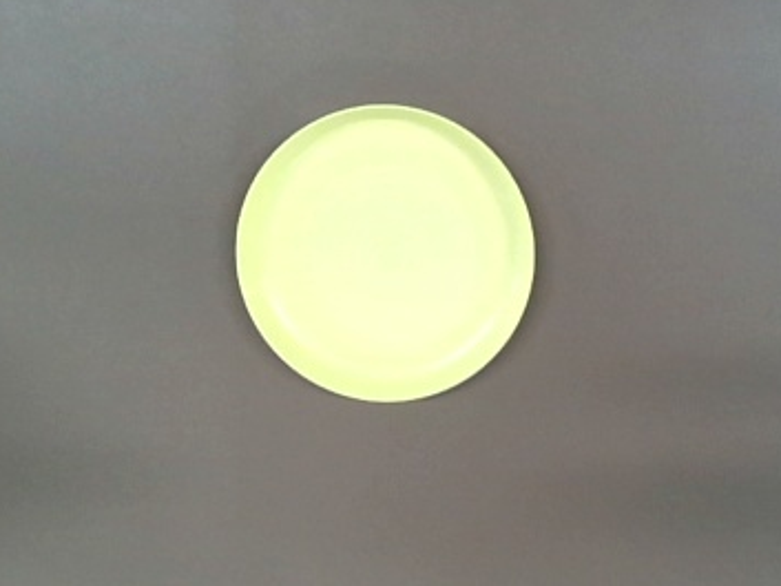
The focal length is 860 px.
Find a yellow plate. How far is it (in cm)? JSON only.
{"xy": [383, 253], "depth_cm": 54.6}
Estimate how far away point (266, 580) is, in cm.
60.3
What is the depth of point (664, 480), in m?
0.585
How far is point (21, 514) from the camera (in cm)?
59.1
